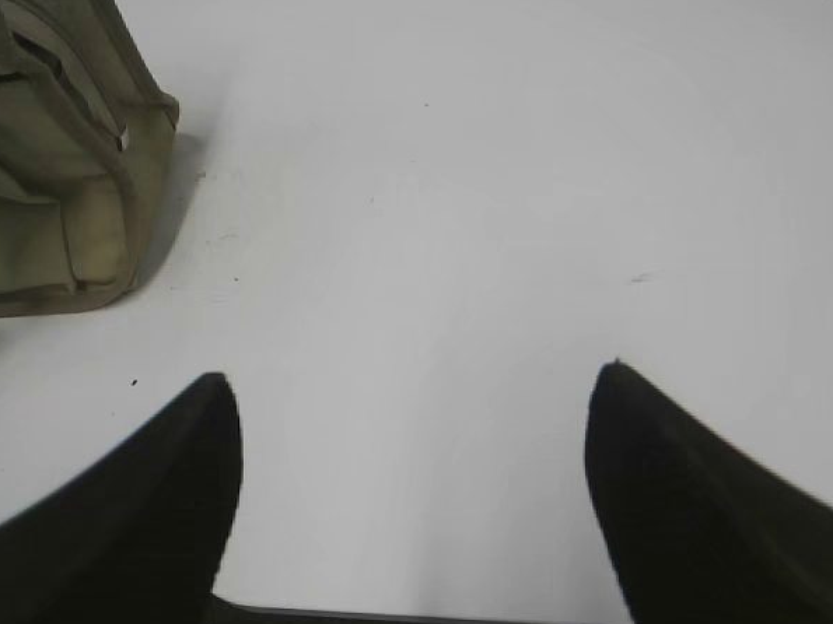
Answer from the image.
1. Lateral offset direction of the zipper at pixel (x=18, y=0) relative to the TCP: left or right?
left
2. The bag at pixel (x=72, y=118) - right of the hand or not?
no
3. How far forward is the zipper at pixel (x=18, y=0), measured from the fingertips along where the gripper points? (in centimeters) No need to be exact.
24 cm
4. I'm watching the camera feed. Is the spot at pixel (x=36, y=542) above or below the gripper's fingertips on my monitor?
below
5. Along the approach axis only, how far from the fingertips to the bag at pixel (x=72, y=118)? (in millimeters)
258 mm
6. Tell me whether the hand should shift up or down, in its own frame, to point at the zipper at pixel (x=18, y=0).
up
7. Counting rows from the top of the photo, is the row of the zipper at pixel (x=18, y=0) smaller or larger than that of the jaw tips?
smaller
